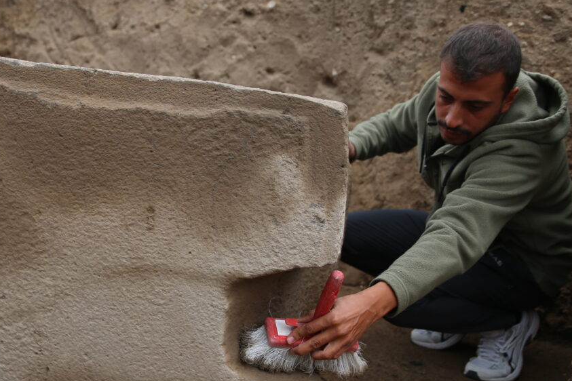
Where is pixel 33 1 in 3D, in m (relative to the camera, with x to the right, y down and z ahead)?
(-1.47, -1.11, 3.88)

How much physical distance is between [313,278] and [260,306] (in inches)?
7.9

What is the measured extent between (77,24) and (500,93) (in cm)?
266

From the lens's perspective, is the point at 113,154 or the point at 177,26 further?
the point at 177,26

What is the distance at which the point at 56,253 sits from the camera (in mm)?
1570

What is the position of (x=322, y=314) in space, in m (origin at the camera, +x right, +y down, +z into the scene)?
(0.08, 0.29, 1.59)

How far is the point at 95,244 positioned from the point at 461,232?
91 centimetres

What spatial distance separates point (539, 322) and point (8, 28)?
125 inches

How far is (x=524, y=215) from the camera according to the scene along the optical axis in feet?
7.12

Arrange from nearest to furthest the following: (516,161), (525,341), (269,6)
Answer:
(516,161), (525,341), (269,6)

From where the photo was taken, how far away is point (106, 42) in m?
3.69

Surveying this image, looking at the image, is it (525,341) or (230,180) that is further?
(525,341)

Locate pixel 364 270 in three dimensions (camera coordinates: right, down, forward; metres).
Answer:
(0.27, 0.28, 2.47)

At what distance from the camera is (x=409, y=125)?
94.4 inches

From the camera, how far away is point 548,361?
2.53m

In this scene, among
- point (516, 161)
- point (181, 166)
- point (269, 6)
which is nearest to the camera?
point (181, 166)

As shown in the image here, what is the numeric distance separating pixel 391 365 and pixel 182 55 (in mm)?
1930

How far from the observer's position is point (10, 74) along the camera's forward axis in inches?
62.7

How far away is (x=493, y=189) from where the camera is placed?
6.19 feet

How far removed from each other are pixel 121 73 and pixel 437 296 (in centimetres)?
124

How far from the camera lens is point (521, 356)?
236 cm

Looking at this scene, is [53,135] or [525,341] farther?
[525,341]

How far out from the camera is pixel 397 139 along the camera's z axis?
2.46 meters
